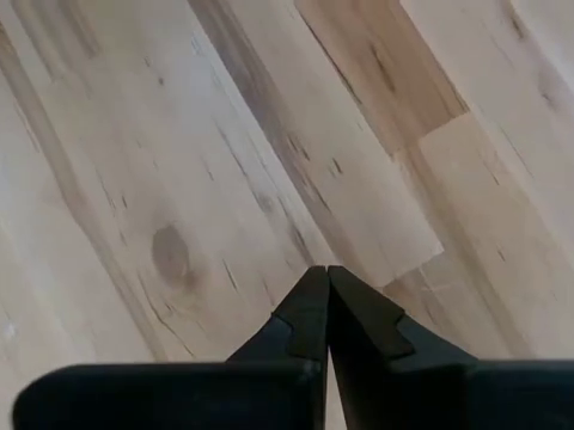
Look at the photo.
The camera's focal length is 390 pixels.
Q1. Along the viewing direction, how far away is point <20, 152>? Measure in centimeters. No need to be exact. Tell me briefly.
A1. 19 centimeters, roughly.

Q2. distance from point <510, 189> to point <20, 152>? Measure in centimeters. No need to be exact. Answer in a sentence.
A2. The distance is about 23 centimeters.

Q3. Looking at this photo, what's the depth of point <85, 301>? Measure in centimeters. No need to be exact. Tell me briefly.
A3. About 18 centimeters.

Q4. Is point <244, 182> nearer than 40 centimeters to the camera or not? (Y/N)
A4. Y

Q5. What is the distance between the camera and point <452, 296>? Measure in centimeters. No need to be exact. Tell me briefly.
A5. Roughly 17 centimeters from the viewpoint.

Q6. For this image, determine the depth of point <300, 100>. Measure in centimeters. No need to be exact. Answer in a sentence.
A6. The camera is 18 centimeters from point <300, 100>.

